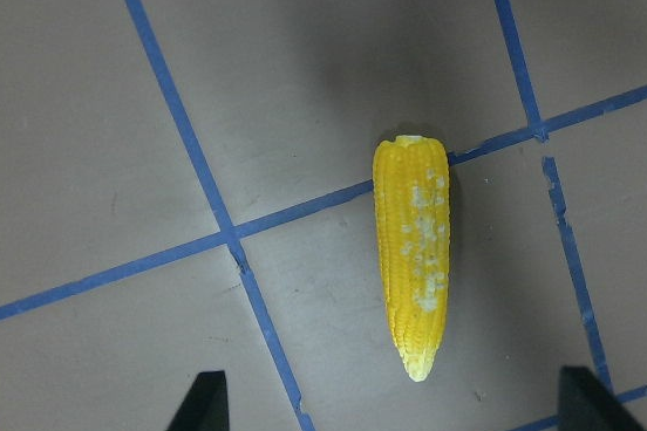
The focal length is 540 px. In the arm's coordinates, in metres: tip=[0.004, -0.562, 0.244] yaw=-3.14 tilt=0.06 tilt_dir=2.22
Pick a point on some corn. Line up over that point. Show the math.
Corn: pixel (409, 168)
Going straight down, the gripper lands at: (352, 210)
Gap right in the picture ≈ 0.035 m
Gap up in the picture ≈ 0.037 m
Picture right, in the arm's axes = (cos(yaw), sin(yaw)) = (cos(-3.14), sin(-3.14)) = (-1.000, -0.002)
Picture up, in the arm's axes = (-sin(yaw), cos(yaw)) = (0.002, -1.000)
Move = gap right × picture right + gap up × picture up = 0.035 × (-1.000, -0.002) + 0.037 × (0.002, -1.000) = (-0.035, -0.037) m
New position = tip + move = (0.004, -0.562) + (-0.035, -0.037) = (-0.031, -0.599) m
Length of the move = √((-0.035)² + (-0.037)²) = 0.051 m
Lined up already (within 0.02 m)? 0.051 ≥ 0.02, so no
